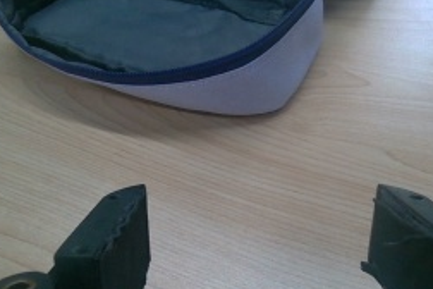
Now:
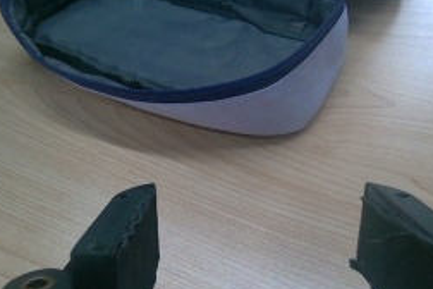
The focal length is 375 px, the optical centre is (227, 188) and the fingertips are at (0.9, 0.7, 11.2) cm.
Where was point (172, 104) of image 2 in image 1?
[154, 85]
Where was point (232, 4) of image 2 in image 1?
out of view
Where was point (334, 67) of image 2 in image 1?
[311, 49]
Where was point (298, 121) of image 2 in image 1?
[277, 100]
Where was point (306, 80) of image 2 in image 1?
[283, 60]
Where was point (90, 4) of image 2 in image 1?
out of view
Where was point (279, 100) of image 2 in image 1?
[257, 79]
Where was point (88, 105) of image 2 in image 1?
[75, 94]
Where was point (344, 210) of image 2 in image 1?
[322, 182]
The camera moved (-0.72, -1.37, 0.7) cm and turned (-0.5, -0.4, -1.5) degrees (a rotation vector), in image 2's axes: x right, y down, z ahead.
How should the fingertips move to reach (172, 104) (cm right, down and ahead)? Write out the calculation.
Match in image 1: (154, 85)
Lens distortion: small
Corrected for the turn = (154, 85) rotated by (0.5, 0.4, 1.5) degrees = (159, 80)
Disparity in y = 80 - 104 = -24 px
Pixels from centre = 80 - 188 = -108 px
Depth = (focal length · move down - pixels from centre · move ahead) / disparity = (375 · (-1.37) - (-108) · 0.7) / (-24) = (-513.75 - (-75.6)) / (-24) = -438.15 / (-24) = 18.3 cm
Right of the camera = (x - centre x) · depth / focal length = (172 - 227) · 18.3 / 375 = -2.7 cm
Down from the camera = (y - centre y) · depth / focal length = (104 - 188) · 18.3 / 375 = -4.1 cm
From the fingertips = (right, down, depth) - fingertips = (-2.7, -4.1, 18.3) - (0.9, 0.7, 11.2) = (-3.6, -4.8, 7.1) cm
Would closing now pinch that exact spot? no
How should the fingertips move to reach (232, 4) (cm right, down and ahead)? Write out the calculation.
Match in image 1: out of view, so can't triangulate
Depth ≈ 26.2 cm
Right of the camera ≈ 0.4 cm
Down from the camera ≈ -13.0 cm
From the fingertips = (right, down, depth) - fingertips = (0.4, -13.0, 26.2) - (0.9, 0.7, 11.2) = (-0.5, -13.7, 15.0) cm
Would closing now pinch that exact spot? no
